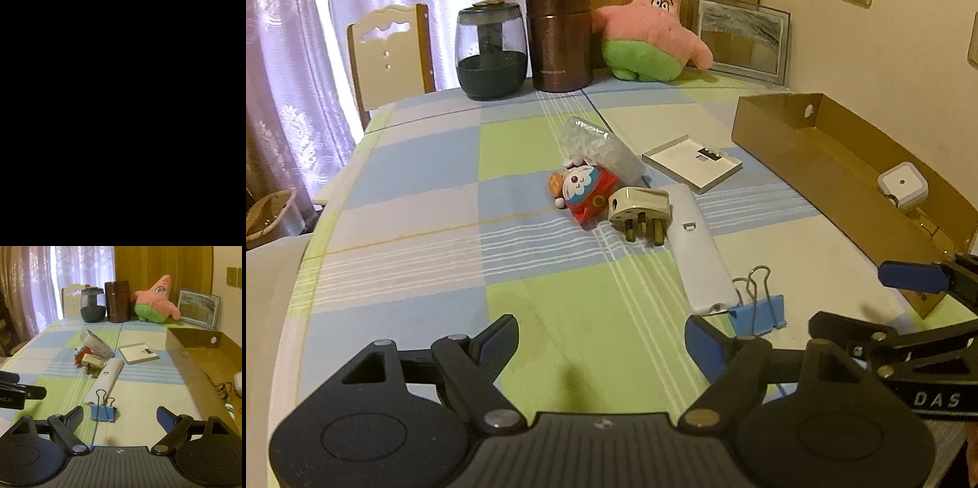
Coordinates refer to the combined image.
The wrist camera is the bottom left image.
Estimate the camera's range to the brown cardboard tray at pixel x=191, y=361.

approx. 0.234 m

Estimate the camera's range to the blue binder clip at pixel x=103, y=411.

approx. 0.210 m

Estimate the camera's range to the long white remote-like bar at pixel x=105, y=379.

approx. 0.279 m

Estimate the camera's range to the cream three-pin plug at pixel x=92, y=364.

approx. 0.297 m

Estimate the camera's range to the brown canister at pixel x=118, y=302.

approx. 0.552 m

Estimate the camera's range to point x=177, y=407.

approx. 0.224 m

